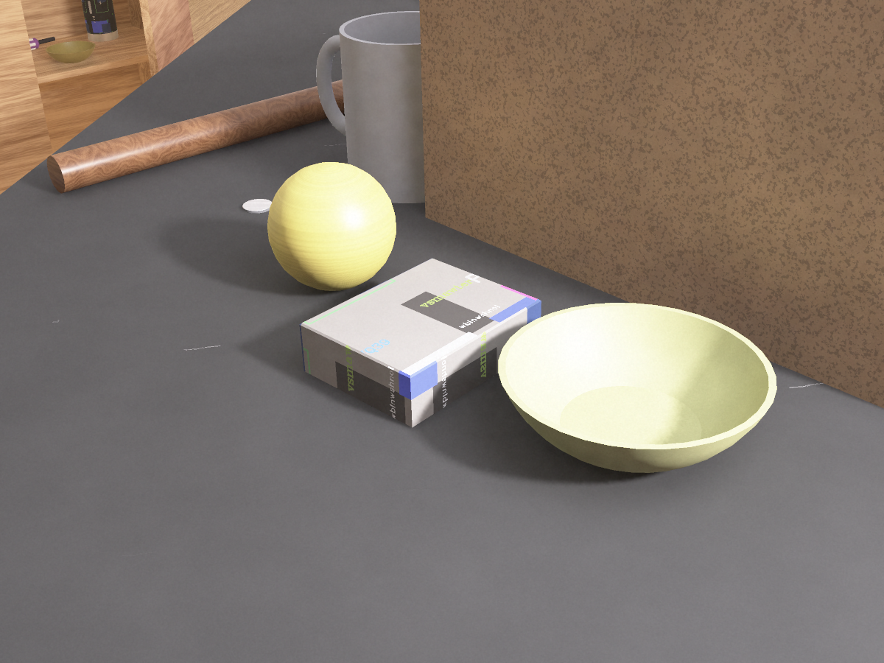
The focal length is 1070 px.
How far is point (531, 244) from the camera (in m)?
0.588
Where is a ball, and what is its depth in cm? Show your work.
Location: (331, 226)
Edge pixels: (286, 181), (377, 272)
Span in the image = √((377 − 286)² + (272 − 181)²) = 129 px
Actual span ≈ 6.5 cm
Depth = focal length × actual span ÷ span in the image = 1070 × 6.5 ÷ 129 = 53.9 cm
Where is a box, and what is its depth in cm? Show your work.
Location: (415, 339)
Edge pixels: (334, 386), (521, 293)
Span in the image = √((521 − 334)² + (386 − 293)²) = 209 px
Actual span ≈ 9.9 cm
Depth = focal length × actual span ÷ span in the image = 1070 × 9.9 ÷ 209 = 50.7 cm
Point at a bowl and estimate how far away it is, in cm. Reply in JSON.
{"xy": [636, 384], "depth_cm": 47.4}
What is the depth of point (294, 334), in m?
0.527
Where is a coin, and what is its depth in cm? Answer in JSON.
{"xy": [257, 205], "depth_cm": 66.2}
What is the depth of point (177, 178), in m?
0.709
